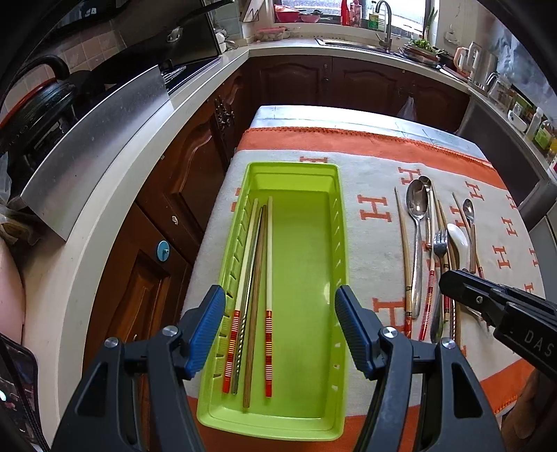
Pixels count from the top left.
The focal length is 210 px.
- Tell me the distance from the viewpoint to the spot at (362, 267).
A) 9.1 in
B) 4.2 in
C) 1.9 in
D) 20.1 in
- A
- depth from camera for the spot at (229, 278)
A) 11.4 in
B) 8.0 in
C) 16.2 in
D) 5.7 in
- B
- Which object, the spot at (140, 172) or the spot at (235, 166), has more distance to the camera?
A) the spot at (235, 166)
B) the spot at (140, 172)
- A
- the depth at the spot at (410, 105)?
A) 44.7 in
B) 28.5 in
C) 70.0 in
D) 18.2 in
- B
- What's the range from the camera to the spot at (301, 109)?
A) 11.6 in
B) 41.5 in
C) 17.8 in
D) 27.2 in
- C
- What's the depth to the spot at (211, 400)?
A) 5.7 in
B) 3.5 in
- A
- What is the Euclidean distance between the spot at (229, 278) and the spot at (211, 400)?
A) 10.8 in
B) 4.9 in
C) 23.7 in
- B
